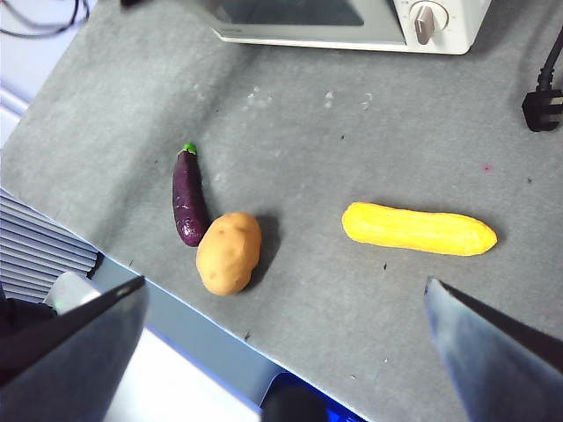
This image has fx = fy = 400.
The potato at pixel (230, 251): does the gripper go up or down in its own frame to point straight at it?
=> down
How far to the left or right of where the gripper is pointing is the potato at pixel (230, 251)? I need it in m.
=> 0.060 metres to the left
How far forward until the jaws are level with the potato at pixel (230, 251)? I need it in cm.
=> around 25.2 centimetres
